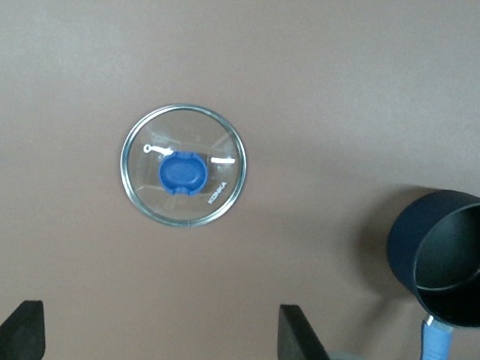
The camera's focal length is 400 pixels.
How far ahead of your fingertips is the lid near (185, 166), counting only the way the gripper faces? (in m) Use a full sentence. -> Measured along the approach axis, the fingertips are short of the lid near (185, 166) by 0.338 m.
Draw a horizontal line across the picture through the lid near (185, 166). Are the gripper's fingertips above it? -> No.
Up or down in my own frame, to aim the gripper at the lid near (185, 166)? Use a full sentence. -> In the end effector's frame, pointing straight at the lid near (185, 166) requires the gripper to move up.
